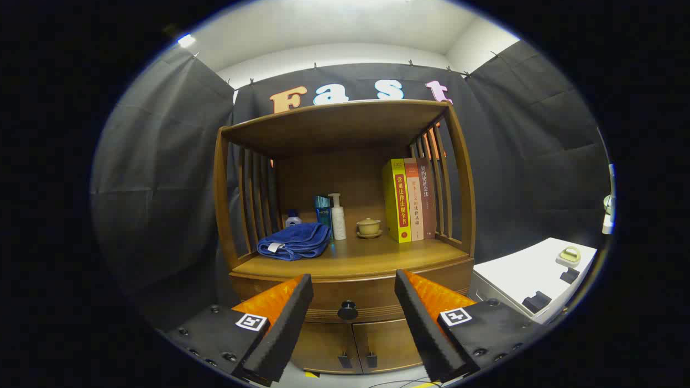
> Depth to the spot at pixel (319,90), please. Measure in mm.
1078 millimeters
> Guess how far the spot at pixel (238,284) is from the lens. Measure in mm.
351 millimeters
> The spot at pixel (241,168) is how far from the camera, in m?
0.527 meters
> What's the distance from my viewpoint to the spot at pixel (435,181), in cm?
54.4 centimeters
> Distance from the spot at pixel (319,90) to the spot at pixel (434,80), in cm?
92.8 centimeters
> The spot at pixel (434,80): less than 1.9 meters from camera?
yes
